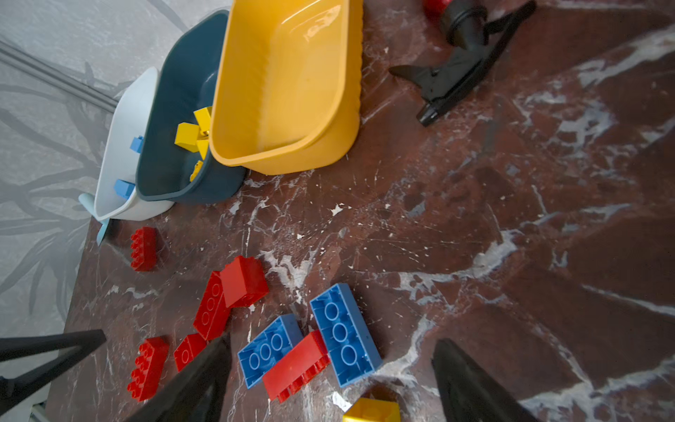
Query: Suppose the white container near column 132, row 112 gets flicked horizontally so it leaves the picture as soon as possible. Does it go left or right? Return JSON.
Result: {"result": "left"}
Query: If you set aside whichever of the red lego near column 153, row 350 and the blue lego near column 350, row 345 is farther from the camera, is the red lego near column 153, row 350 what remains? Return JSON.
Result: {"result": "no"}
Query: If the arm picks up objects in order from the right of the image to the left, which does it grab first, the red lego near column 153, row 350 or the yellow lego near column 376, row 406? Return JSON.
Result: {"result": "the yellow lego"}
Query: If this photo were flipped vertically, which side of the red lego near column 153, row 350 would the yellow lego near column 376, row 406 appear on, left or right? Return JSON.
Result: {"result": "right"}
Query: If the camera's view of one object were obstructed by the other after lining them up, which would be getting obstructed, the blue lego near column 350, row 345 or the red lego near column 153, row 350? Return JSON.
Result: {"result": "the red lego"}
